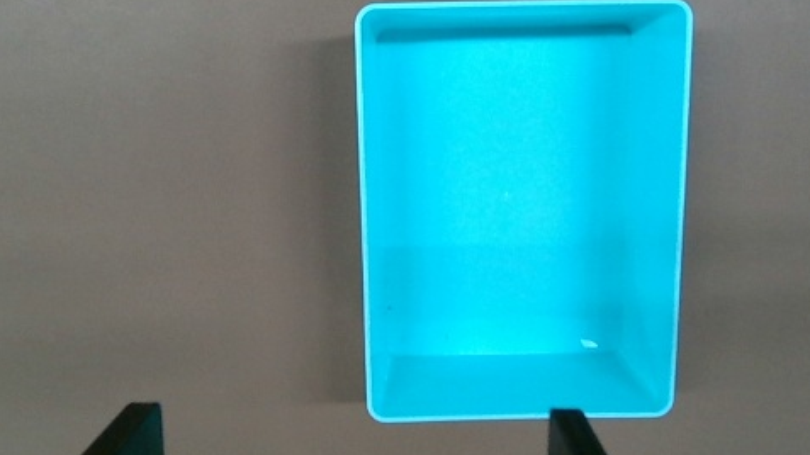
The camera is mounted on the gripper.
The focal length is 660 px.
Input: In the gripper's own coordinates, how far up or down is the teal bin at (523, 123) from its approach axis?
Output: The gripper should go 6.2 centimeters up.
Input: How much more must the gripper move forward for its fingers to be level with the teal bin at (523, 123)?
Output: It's 41.3 centimeters.
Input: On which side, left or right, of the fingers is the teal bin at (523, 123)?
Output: That's right.
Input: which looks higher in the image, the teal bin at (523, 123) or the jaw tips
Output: In the image, the teal bin at (523, 123) appears higher than the jaw tips.
